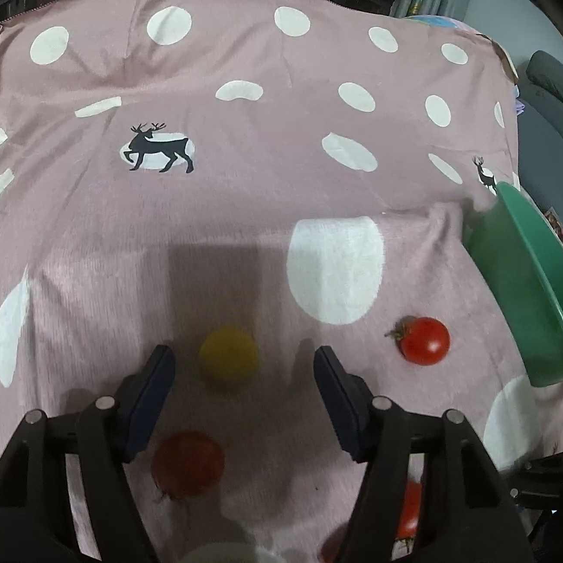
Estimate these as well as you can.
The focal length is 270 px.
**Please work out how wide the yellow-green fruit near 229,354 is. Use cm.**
2.5 centimetres.

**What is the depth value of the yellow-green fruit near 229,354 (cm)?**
10.6 centimetres.

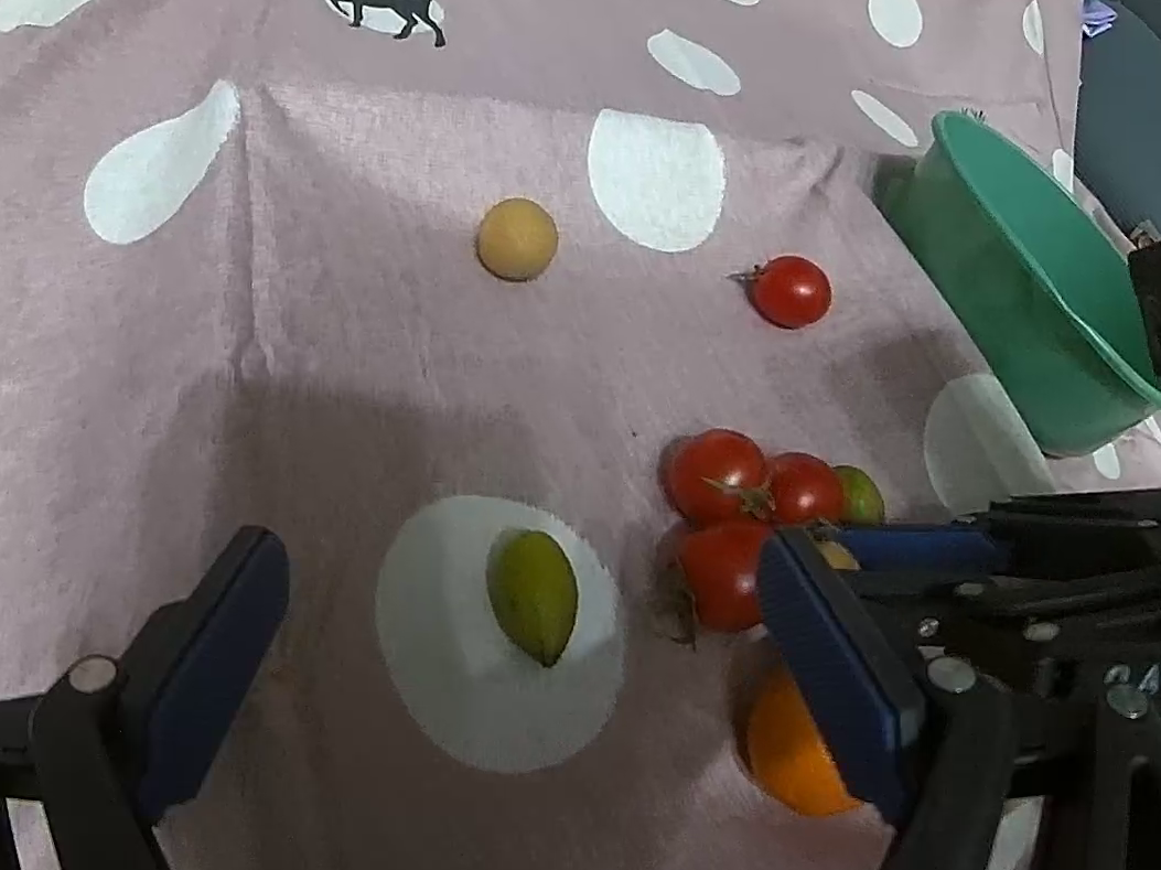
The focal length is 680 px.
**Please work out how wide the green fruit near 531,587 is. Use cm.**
2.0 centimetres.

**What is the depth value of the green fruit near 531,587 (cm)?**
14.6 centimetres.

